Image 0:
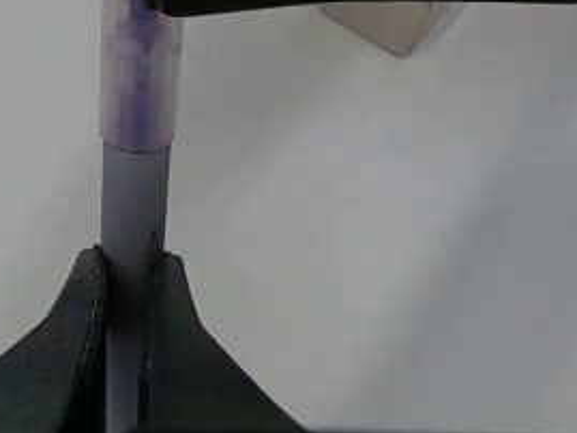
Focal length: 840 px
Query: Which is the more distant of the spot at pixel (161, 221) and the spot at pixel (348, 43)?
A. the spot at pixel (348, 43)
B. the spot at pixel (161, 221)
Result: A
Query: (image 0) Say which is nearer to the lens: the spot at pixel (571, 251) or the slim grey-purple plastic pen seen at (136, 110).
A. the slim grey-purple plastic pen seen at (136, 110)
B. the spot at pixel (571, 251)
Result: A
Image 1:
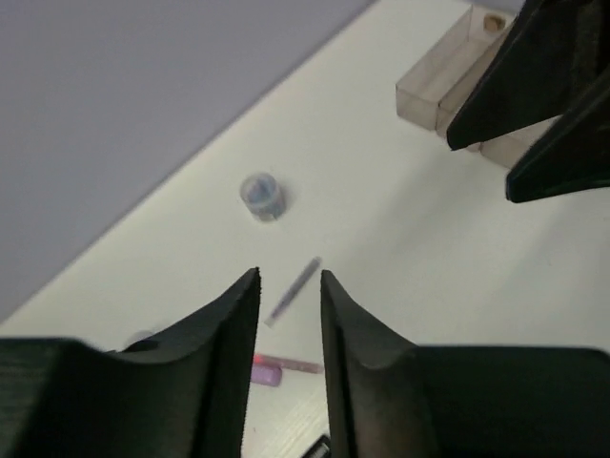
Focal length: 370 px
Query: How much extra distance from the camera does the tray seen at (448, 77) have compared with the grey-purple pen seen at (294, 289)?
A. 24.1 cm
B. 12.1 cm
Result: B
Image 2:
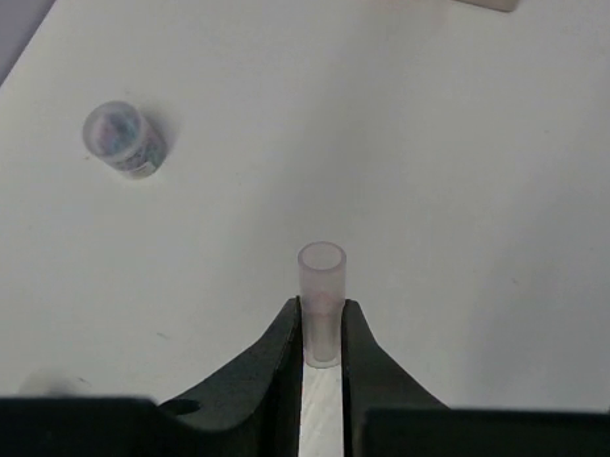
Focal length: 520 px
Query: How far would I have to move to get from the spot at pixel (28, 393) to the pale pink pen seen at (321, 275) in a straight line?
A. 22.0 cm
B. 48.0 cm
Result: B
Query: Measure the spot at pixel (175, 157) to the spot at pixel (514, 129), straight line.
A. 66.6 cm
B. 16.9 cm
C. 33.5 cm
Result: C
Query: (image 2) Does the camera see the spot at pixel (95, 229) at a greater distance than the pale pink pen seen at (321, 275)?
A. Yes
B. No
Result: A
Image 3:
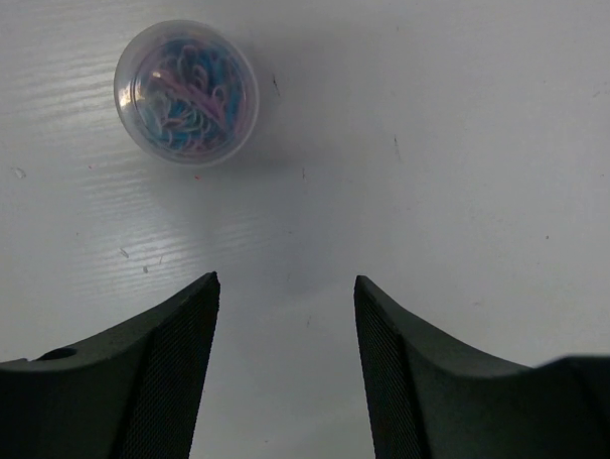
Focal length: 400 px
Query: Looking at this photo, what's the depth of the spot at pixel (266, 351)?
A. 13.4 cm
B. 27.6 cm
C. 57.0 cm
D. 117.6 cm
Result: B
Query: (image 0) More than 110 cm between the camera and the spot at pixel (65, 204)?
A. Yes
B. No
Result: B
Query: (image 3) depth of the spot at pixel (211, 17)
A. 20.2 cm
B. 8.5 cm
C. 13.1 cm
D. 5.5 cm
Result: A
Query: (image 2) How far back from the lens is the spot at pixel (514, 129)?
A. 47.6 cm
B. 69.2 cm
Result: A
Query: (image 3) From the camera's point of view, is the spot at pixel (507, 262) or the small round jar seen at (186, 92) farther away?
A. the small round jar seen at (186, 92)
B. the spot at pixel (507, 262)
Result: B
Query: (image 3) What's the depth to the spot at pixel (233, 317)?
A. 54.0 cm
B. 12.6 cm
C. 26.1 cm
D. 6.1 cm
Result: C
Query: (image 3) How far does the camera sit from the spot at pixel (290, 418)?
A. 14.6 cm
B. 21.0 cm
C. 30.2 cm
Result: C
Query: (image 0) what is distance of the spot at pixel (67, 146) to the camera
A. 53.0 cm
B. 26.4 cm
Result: A
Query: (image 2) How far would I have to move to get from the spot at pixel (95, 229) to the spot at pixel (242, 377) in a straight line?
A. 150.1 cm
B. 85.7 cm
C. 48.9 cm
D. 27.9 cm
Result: C
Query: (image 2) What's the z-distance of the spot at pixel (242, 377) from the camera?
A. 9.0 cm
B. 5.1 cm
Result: A
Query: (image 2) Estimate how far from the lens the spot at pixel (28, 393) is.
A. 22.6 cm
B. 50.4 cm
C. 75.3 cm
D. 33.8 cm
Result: B
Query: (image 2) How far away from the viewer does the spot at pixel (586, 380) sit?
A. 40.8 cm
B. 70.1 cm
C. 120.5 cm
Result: A
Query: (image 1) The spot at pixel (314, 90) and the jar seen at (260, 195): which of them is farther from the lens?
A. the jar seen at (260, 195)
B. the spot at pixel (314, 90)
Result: B
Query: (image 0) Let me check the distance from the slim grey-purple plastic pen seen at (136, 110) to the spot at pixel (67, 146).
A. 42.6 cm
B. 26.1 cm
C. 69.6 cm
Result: A
